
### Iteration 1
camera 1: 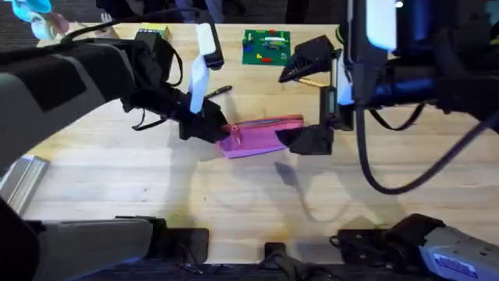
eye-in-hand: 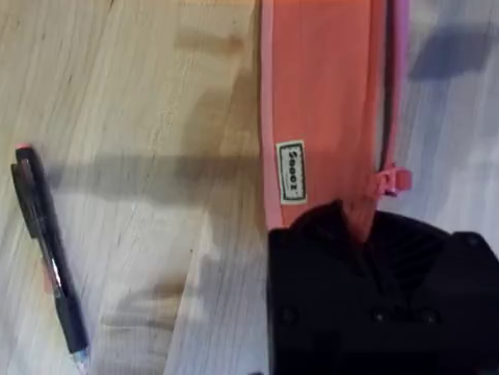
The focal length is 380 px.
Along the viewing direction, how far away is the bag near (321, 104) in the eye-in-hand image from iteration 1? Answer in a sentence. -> The camera depth at the bag near (321, 104) in the eye-in-hand image from iteration 1 is 193 mm.

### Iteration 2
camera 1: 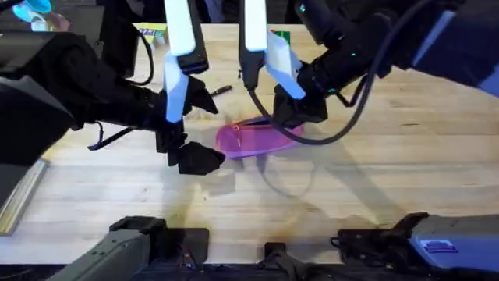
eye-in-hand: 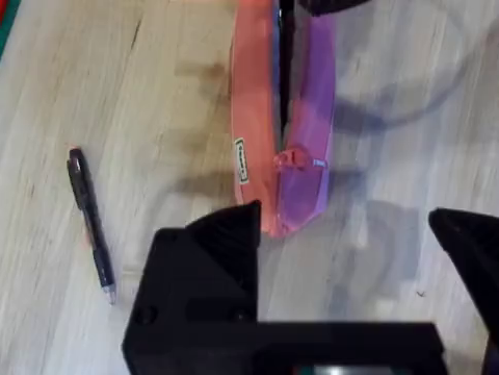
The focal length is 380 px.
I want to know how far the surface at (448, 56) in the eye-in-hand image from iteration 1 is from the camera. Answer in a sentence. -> From where the picture was taken, the surface at (448, 56) in the eye-in-hand image from iteration 1 is about 290 mm away.
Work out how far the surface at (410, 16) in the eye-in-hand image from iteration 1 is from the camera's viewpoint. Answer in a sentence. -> The surface at (410, 16) in the eye-in-hand image from iteration 1 has a depth from the camera of 287 mm.
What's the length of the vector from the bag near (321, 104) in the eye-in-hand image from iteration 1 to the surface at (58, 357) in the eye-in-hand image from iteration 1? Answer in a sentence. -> In the real scene, the bag near (321, 104) in the eye-in-hand image from iteration 1 and the surface at (58, 357) in the eye-in-hand image from iteration 1 are separated by 217 mm, point to point.
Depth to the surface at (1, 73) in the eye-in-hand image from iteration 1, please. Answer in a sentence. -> The surface at (1, 73) in the eye-in-hand image from iteration 1 appears at a camera distance of 243 mm.
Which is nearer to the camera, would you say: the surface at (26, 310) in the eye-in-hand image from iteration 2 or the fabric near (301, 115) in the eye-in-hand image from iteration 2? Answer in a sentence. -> Comparing the surface at (26, 310) in the eye-in-hand image from iteration 2 with the fabric near (301, 115) in the eye-in-hand image from iteration 2, the nearer to the camera is the fabric near (301, 115) in the eye-in-hand image from iteration 2.
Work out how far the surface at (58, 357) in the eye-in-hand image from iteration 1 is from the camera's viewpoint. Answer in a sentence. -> Relative to the camera, the surface at (58, 357) in the eye-in-hand image from iteration 1 sits at a depth of 236 mm.
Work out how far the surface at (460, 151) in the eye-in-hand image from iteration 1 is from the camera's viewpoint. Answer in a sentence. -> From the lens, the surface at (460, 151) in the eye-in-hand image from iteration 1 is about 286 mm away.
